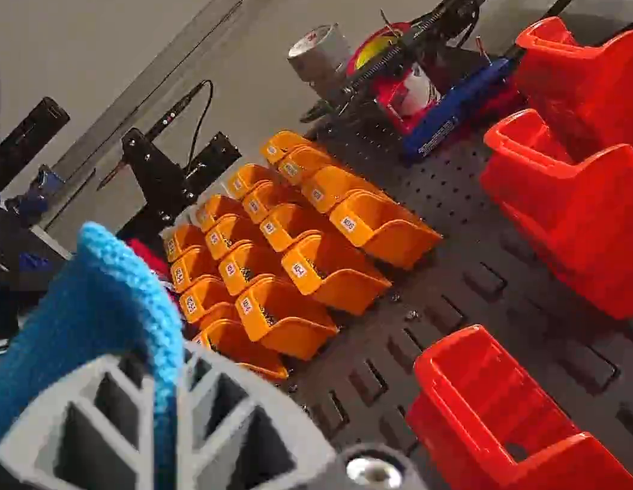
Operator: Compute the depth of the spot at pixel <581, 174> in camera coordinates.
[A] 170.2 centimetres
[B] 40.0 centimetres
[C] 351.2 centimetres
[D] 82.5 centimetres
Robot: B
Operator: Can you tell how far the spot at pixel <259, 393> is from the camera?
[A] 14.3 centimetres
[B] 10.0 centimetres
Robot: B
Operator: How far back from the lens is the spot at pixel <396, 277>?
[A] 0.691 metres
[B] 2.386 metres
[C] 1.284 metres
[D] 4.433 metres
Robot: A
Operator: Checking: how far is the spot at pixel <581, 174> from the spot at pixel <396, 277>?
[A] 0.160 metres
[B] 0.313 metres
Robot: B
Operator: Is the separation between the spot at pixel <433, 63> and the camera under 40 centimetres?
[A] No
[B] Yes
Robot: A
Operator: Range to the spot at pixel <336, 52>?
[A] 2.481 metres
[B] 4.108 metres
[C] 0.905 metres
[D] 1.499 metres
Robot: C
